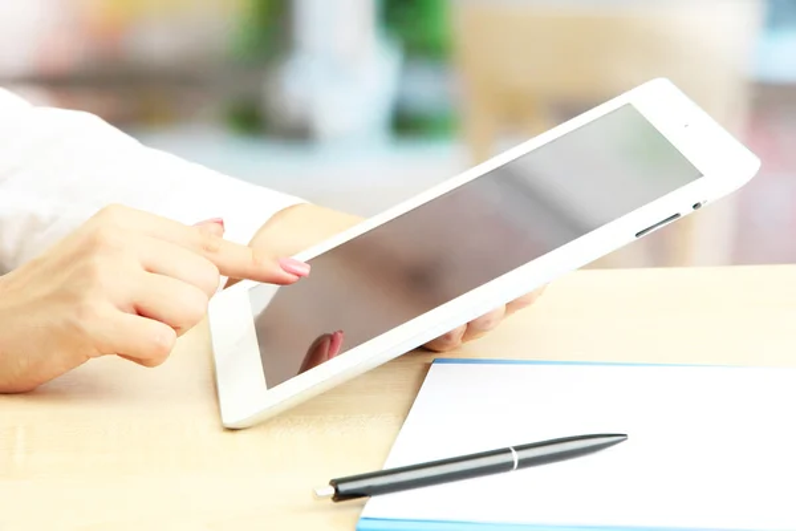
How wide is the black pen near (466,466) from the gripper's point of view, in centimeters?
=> 0.8 centimeters
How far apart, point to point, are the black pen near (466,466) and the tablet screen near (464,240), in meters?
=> 0.134 meters
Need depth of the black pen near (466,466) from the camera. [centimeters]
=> 60.8 centimeters
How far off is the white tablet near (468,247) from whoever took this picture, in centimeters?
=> 70.2 centimeters
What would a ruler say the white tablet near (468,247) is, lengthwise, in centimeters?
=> 23.8 centimeters
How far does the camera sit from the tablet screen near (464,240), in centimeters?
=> 71.2 centimeters
